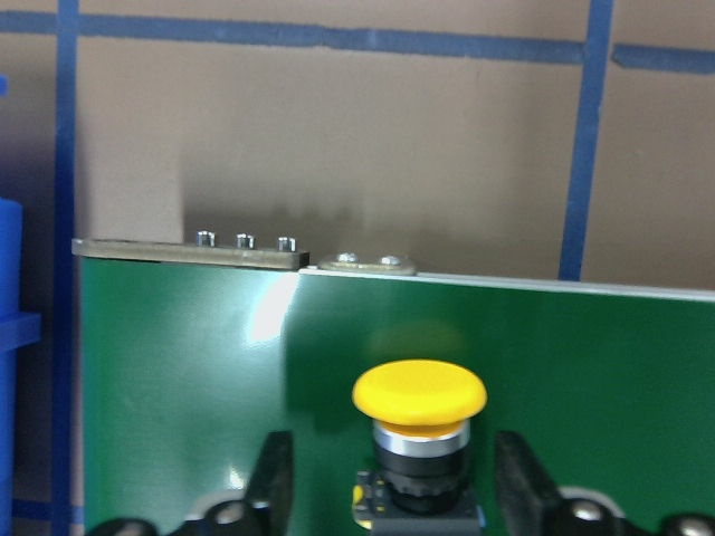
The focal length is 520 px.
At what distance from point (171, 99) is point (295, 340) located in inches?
5.31

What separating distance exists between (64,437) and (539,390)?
0.23 m

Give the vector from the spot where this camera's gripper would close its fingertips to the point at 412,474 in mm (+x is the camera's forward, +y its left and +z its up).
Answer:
(-4, -3, -4)

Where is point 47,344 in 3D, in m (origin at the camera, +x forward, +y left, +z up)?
(0.251, 0.153, -0.038)

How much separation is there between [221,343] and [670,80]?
21.6cm

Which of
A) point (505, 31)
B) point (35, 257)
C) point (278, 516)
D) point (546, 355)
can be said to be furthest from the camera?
point (35, 257)

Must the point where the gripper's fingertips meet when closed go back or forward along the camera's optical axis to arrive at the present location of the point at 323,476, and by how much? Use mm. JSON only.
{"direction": "forward", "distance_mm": 19}

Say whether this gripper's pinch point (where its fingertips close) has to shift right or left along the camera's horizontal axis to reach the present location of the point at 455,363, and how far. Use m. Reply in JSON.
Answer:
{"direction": "right", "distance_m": 0.019}

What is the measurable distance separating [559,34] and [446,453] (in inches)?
7.17

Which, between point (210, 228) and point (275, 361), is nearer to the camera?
point (275, 361)

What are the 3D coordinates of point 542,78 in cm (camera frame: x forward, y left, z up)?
(22.6, -7.9, 8.3)

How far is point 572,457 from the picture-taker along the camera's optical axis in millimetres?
174

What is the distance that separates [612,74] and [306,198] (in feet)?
0.47

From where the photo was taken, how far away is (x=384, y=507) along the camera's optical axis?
0.16m

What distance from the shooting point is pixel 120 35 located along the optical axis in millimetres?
235

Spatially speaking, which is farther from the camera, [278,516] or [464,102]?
[464,102]

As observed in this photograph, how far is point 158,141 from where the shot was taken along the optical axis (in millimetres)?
239

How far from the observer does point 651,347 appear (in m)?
0.17

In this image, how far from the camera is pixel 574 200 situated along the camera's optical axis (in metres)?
0.23

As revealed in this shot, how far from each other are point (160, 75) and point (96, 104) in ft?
0.11

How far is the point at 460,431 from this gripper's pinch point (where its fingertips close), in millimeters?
20

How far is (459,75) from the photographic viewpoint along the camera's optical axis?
0.749 feet

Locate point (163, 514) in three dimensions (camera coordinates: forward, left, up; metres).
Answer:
(0.184, 0.071, -0.088)

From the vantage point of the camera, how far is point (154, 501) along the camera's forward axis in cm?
18.4

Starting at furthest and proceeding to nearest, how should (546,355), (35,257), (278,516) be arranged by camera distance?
(35,257) → (546,355) → (278,516)

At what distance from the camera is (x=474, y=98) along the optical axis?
0.750 ft

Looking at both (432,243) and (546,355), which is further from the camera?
(432,243)
